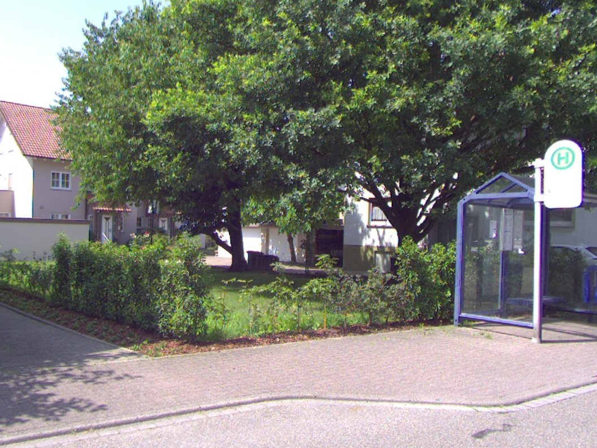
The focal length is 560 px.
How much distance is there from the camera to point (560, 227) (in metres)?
22.3

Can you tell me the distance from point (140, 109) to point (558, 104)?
10.8 m

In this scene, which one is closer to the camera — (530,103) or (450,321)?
(450,321)

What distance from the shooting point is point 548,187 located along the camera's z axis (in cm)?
893

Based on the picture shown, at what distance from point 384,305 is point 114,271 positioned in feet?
15.0

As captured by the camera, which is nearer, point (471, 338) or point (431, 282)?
point (471, 338)

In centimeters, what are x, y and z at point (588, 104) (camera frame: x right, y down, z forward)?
(486, -194, 1038)

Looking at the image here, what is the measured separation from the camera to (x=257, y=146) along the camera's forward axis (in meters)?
12.3

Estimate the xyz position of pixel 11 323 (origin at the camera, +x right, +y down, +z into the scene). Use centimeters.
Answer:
(-453, 150, 820)

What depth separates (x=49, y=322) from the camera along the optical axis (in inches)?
326

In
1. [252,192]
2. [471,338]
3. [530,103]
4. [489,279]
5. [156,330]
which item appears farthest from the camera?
[252,192]

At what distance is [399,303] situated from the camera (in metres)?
10.2

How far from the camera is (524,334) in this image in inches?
367

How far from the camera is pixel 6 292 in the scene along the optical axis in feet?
38.4

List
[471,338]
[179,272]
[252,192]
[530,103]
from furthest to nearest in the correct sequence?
[252,192] > [530,103] > [471,338] > [179,272]

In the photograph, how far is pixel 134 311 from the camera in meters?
8.16

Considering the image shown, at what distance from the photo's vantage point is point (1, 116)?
3899 cm

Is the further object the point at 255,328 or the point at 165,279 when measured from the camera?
the point at 255,328

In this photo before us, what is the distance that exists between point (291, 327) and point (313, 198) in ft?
13.7

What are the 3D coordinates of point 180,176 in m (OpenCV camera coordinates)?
(-3.85, -1.47, 17.67)

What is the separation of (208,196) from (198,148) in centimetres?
606

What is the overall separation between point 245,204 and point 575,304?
25.5 meters

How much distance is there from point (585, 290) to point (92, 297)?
9.39 m
